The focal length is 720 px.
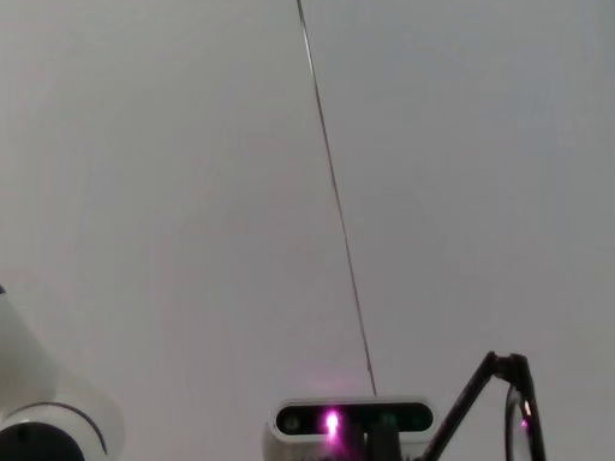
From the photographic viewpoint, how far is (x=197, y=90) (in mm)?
828

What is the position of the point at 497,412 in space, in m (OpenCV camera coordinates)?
(0.206, 0.197, 0.789)

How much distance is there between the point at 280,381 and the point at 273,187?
213mm

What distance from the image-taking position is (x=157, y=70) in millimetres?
829

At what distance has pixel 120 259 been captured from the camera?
31.64 inches

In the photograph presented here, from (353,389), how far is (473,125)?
0.329 m

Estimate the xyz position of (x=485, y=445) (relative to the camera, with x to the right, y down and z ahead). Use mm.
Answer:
(193, 233, 789)

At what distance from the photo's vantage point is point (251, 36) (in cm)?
83.6

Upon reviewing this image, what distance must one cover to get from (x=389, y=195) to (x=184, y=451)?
0.355 meters

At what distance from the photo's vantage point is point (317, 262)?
0.810m

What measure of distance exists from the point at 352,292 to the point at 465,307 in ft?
0.418

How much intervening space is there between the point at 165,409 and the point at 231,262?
0.170 meters

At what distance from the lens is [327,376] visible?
79.4 centimetres

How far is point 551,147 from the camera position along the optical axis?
830mm

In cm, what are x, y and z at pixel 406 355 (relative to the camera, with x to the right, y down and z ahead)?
(10.9, 13.8, 80.0)

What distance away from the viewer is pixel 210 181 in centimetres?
81.7

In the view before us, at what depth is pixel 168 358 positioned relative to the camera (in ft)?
2.599

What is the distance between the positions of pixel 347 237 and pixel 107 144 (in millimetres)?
286
